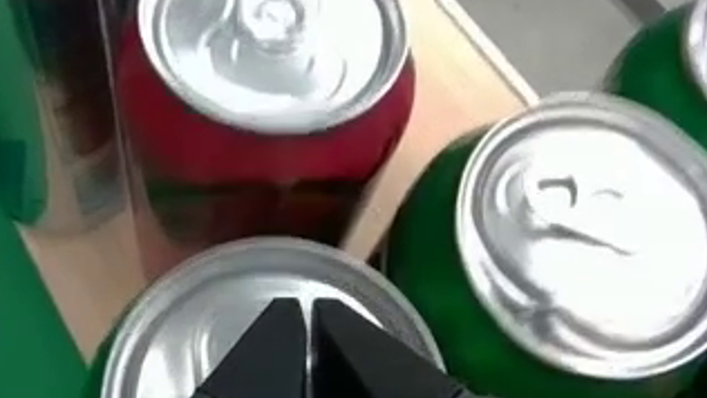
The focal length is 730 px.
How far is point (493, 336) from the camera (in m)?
0.121
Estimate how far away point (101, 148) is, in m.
0.213
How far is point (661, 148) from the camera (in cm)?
13.2
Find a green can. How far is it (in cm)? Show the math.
Pixel: (571, 247)
Edge pixels: (433, 162), (706, 349)
Apparent size = √((706 - 433)² + (349 - 162)²) = 331 px
Physical size ≈ 5.5 cm
Depth = focal length · physical size / apparent size = 730 · 5.5 / 331 = 12.1 cm
